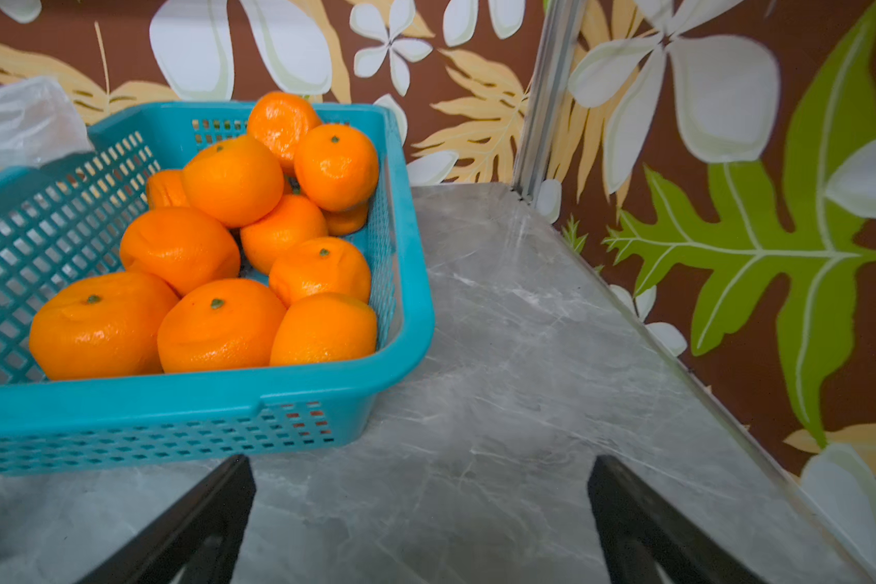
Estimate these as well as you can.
Which side edge of the image, left or right, would the teal plastic lattice basket located at 30,232 reach if pushed sideways along the longest route out? Answer: Right.
As a diptych made by cutting this image in two, which panel omits the part of the teal plastic lattice basket located at 30,232, left or right? Answer: Right.
If the image centre were the origin and the x-axis pointed right, would the plastic bag located at 16,124's x value be negative or positive? Answer: Negative.
Hit the plastic bag located at 16,124 from its right side, as seen in the image: would it move toward the picture's middle? Answer: No.
